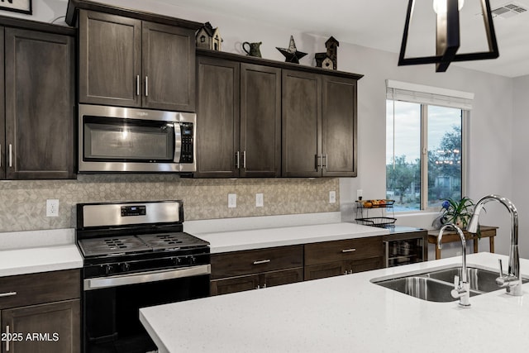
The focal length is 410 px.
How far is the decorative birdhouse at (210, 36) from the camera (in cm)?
312.9
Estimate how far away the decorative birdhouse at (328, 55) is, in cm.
381.6
